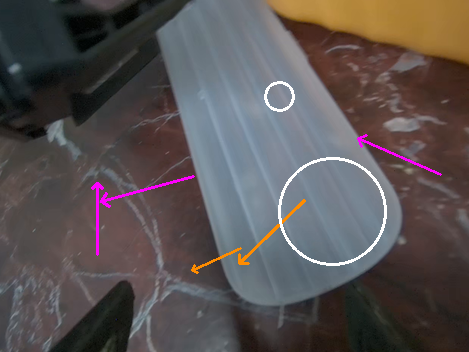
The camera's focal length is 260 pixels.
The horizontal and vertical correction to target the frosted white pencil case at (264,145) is 1 centimeter right and 3 centimeters up.
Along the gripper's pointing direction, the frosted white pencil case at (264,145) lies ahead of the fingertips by 6 centimeters.
